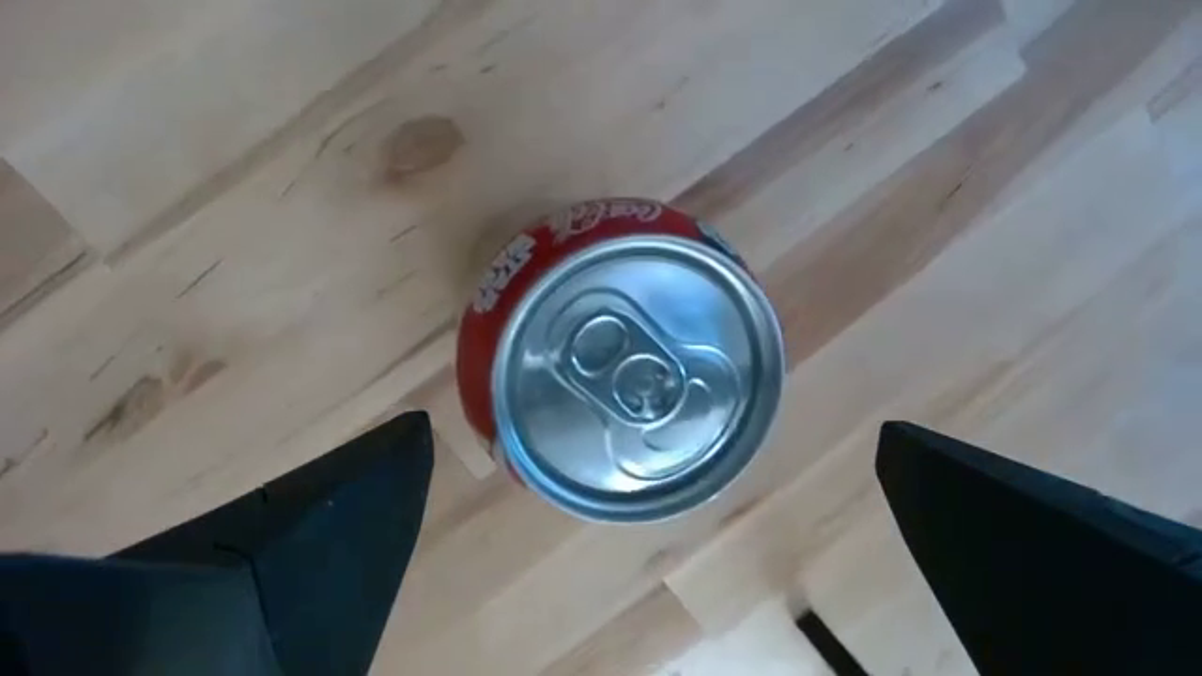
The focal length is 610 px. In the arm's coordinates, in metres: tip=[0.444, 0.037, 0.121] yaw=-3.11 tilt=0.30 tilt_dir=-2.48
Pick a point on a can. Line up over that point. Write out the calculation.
Can: pixel (620, 359)
Where the gripper would land: (615, 388)
Offset right in the image: about 0.001 m
Offset up in the image: about 0.007 m
Image right, in the arm's axes = (cos(yaw), sin(yaw)) = (cos(-3.11), sin(-3.11)) = (-1.000, -0.032)
Image up, in the arm's axes = (-sin(yaw), cos(yaw)) = (0.032, -1.000)
Move = offset right * image right + offset up * image up = 0.001 * (-1.000, -0.032) + 0.007 * (0.032, -1.000) = (-0.001, -0.007) m
Goal = tip + move = (0.444, 0.037) + (-0.001, -0.007) = (0.443, 0.030) m
Distance to move = sqrt((-0.001)^2 + (-0.007)^2) = 0.007 m
Already lined up (within 0.02 m)? 0.007 < 0.02, so yes
